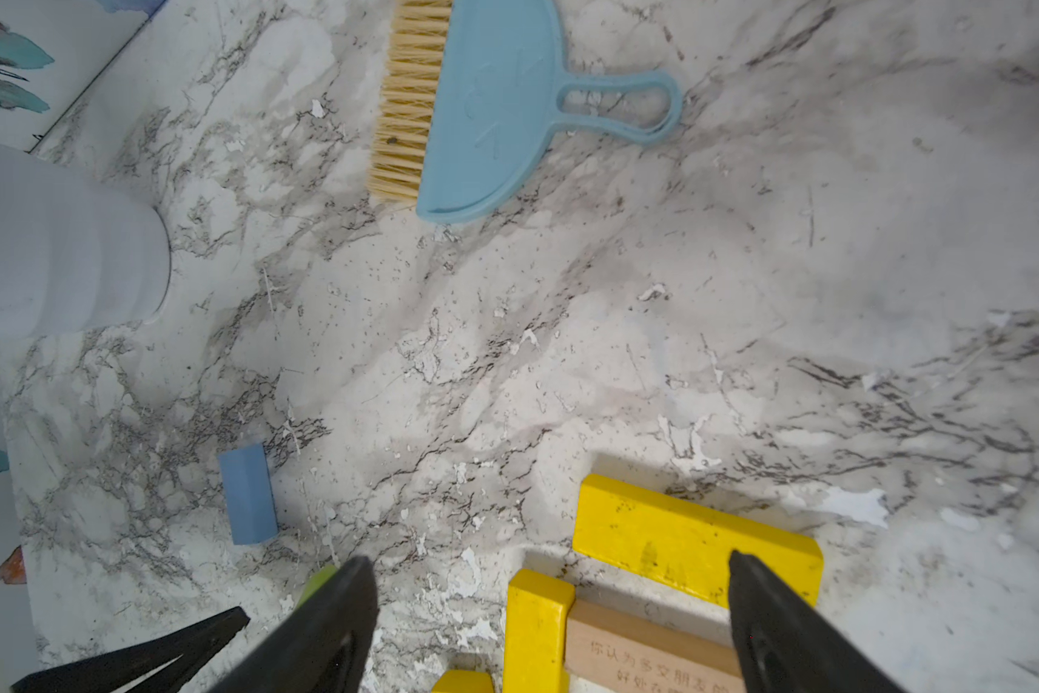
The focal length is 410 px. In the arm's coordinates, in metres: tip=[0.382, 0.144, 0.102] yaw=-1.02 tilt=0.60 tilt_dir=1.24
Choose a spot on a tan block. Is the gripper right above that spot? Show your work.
Tan block: pixel (649, 665)
Spot straight below the gripper: (629, 469)
Offset right in the image ≈ 0.011 m
Offset up in the image ≈ -0.074 m
Image right, in the arm's axes = (cos(yaw), sin(yaw)) = (cos(-1.02), sin(-1.02)) = (0.523, -0.852)
Image up, in the arm's axes = (-sin(yaw), cos(yaw)) = (0.852, 0.523)
Move = offset right × image right + offset up × image up = 0.011 × (0.523, -0.852) + (-0.074) × (0.852, 0.523) = (-0.057, -0.048) m
New position = tip + move = (0.382, 0.144) + (-0.057, -0.048) = (0.325, 0.096) m
Length of the move = √((-0.057)² + (-0.048)²) = 0.075 m
Lined up (within 0.02 m)? 0.075 ≥ 0.02, so no
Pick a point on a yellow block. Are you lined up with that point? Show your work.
Yellow block: pixel (668, 537)
Spot straight below the gripper: (629, 469)
Offset right in the image ≈ 0.019 m
Offset up in the image ≈ -0.020 m
Image right, in the arm's axes = (cos(yaw), sin(yaw)) = (cos(-1.02), sin(-1.02)) = (0.523, -0.852)
Image up, in the arm's axes = (-sin(yaw), cos(yaw)) = (0.852, 0.523)
Move = offset right × image right + offset up × image up = 0.019 × (0.523, -0.852) + (-0.020) × (0.852, 0.523) = (-0.007, -0.027) m
New position = tip + move = (0.382, 0.144) + (-0.007, -0.027) = (0.375, 0.117) m
Length of the move = √((-0.007)² + (-0.027)²) = 0.028 m
Lined up (within 0.02 m)? 0.028 ≥ 0.02, so no
